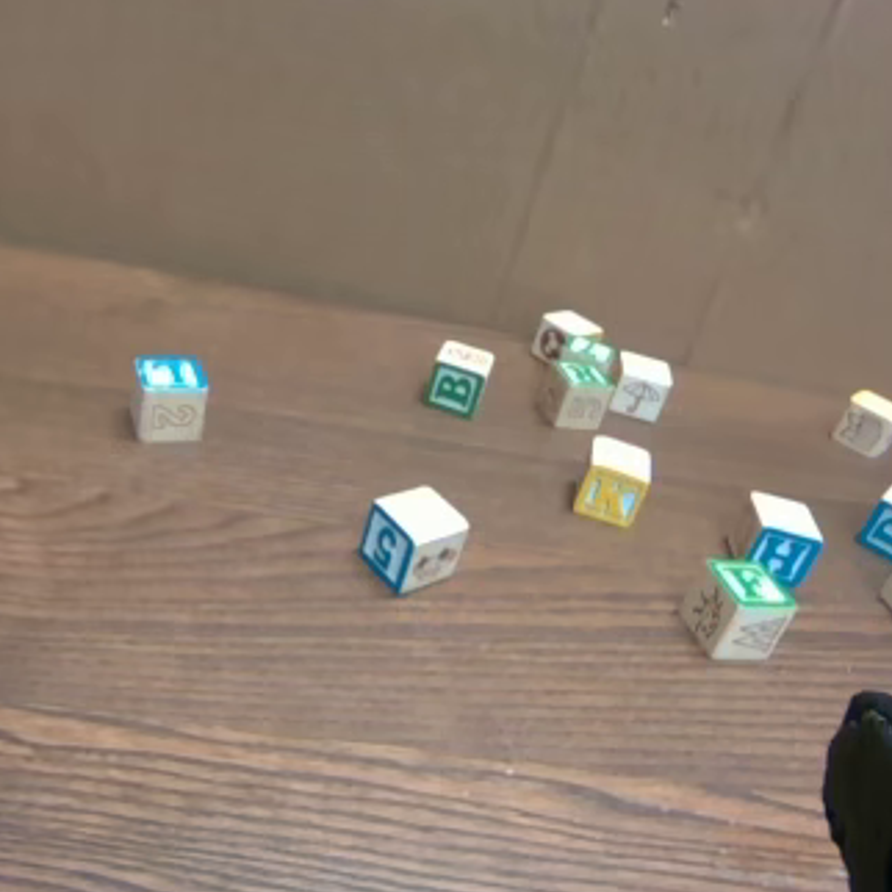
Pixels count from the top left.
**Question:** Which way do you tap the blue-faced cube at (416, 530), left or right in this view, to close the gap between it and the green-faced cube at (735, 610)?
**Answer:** right

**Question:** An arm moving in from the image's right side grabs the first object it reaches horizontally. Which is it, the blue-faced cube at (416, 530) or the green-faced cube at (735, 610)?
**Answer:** the green-faced cube

